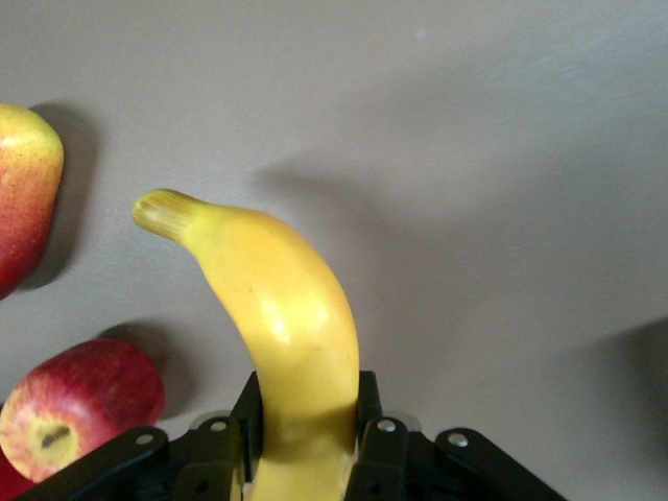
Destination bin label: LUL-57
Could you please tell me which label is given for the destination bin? LUL-57
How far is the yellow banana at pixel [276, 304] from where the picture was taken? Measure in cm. 13.1
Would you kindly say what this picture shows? It shows a yellow banana held between the black jaws of a gripper, with some red and yellow fruit lying on a grey surface to the left.
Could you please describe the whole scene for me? A black gripper is holding a yellow banana upright above a plain grey surface. To the left there is a red apple with a yellowish patch around its stem, along with a red and yellow fruit that is partly out of view. Soft shadows fall across the surface, and much of the right side is empty.
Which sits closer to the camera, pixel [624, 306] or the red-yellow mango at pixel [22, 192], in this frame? red-yellow mango at pixel [22, 192]
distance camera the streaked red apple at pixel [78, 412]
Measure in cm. 19.1
